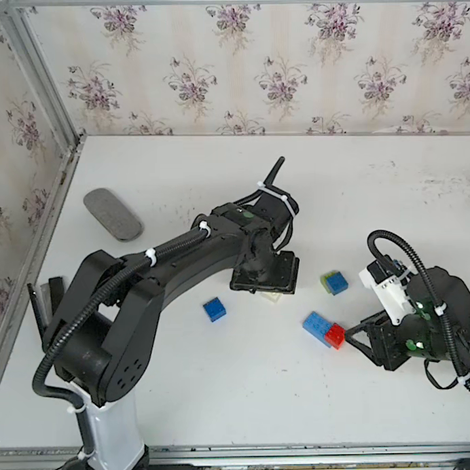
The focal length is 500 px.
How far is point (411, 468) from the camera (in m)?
0.777
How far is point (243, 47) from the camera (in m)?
1.083
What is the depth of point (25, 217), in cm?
106.1
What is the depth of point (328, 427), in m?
0.823
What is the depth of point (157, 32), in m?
1.053
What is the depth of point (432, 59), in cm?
111.8
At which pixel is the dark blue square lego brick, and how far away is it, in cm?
(337, 281), 93.1 cm
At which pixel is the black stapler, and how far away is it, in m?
(47, 298), 0.914 m
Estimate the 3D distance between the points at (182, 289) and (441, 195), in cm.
71.7
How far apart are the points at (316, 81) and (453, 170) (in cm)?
38.0
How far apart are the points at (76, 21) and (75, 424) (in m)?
0.791
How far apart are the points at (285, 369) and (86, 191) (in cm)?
58.5
